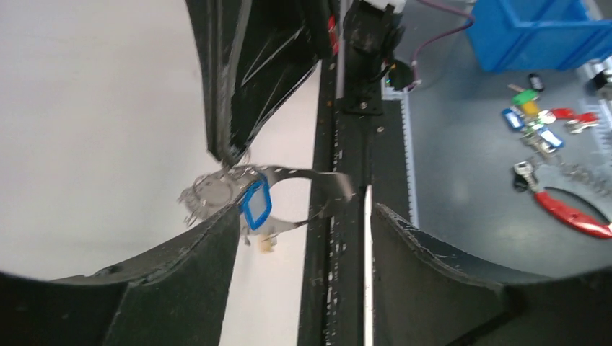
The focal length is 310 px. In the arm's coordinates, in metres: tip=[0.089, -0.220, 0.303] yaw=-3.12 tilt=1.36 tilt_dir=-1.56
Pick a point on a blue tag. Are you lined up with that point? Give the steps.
Blue tag: at (262, 198)
Going straight down, the gripper lands at: (294, 290)
Gap right in the image ≈ -0.023 m
Gap up in the image ≈ 0.015 m
Image right, in the arm's axes = (cos(yaw), sin(yaw)) = (cos(-3.12), sin(-3.12)) = (-1.000, -0.022)
Image up, in the arm's axes = (-sin(yaw), cos(yaw)) = (0.022, -1.000)
Move = gap right × image right + gap up × image up = -0.023 × (-1.000, -0.022) + 0.015 × (0.022, -1.000) = (0.023, -0.014) m
New position = tip + move = (0.089, -0.220) + (0.023, -0.014) = (0.112, -0.234) m
Distance to move = √(0.023² + (-0.014)²) = 0.027 m
Lined up (within 0.02 m)? 0.027 ≥ 0.02, so no
